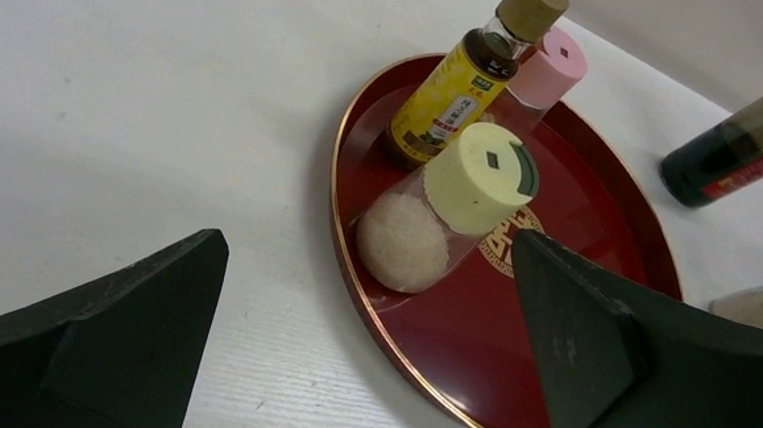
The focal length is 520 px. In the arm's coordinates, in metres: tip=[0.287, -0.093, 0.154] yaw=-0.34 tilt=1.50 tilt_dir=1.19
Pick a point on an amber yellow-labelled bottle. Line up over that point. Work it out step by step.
Amber yellow-labelled bottle: at (479, 67)
Going straight down, the gripper lands at: (236, 364)
Offset right in the image ≈ 0.081 m
Offset up in the image ≈ 0.143 m
Image right, in the arm's axes = (cos(yaw), sin(yaw)) = (cos(-0.34), sin(-0.34)) = (0.943, -0.333)
Image up, in the arm's axes = (-sin(yaw), cos(yaw)) = (0.333, 0.943)
Move = offset right * image right + offset up * image up = 0.081 * (0.943, -0.333) + 0.143 * (0.333, 0.943) = (0.124, 0.108) m
New position = tip + move = (0.287, -0.093) + (0.124, 0.108) = (0.411, 0.015) m
Distance to move = sqrt(0.124^2 + 0.108^2) = 0.164 m
Lined up to begin with (within 0.02 m)? 0.164 >= 0.02, so no
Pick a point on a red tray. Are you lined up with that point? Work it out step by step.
Red tray: at (455, 337)
Going straight down, the gripper lands at: (236, 364)
Offset right in the image ≈ 0.126 m
Offset up in the image ≈ 0.030 m
Image right, in the arm's axes = (cos(yaw), sin(yaw)) = (cos(-0.34), sin(-0.34)) = (0.943, -0.333)
Image up, in the arm's axes = (-sin(yaw), cos(yaw)) = (0.333, 0.943)
Move = offset right * image right + offset up * image up = 0.126 * (0.943, -0.333) + 0.030 * (0.333, 0.943) = (0.129, -0.014) m
New position = tip + move = (0.287, -0.093) + (0.129, -0.014) = (0.416, -0.107) m
Distance to move = sqrt(0.129^2 + (-0.014)^2) = 0.130 m
Lined up (within 0.02 m)? 0.130 >= 0.02, so no
